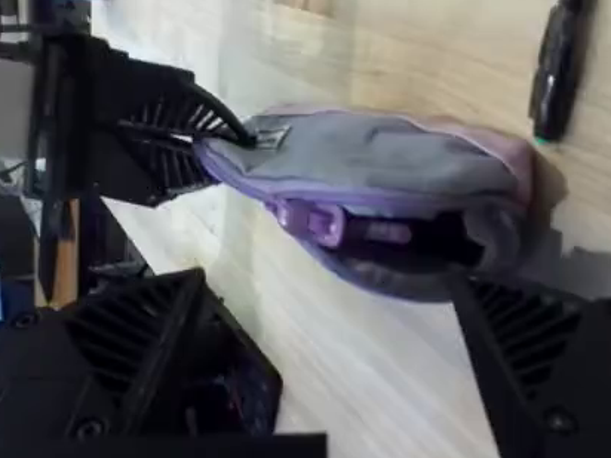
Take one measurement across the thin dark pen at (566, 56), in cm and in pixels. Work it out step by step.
Physical size ≈ 1.9 cm
Endpoints: (540, 51), (585, 60)
Size in the image = √((585 − 540)² + (60 − 51)²) = 46 px
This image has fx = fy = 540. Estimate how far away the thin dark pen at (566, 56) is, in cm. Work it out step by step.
Depth = focal length × physical size / size in the image = 540 × 1.9 / 46 = 22.3 cm
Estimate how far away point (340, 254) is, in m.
0.227
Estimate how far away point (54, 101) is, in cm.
31.1
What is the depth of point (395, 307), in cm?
34.0
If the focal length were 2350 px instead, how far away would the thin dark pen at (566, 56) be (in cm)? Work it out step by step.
Depth = focal length × physical size / size in the image = 2350 × 1.9 / 46 = 97.1 cm
